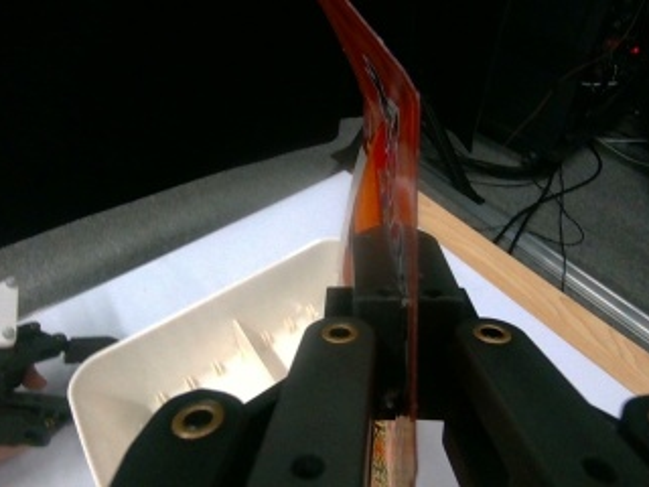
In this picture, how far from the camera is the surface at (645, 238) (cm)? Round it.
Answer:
It's about 137 cm away.
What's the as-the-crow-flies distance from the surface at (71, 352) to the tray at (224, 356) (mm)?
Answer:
Looks like 122 mm.
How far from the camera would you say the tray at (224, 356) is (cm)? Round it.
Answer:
It's roughly 39 cm from the lens.
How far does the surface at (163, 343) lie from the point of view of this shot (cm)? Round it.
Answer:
Close to 34 cm.
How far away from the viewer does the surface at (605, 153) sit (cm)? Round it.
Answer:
Depth: 172 cm.
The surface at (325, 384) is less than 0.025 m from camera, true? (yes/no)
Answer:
no
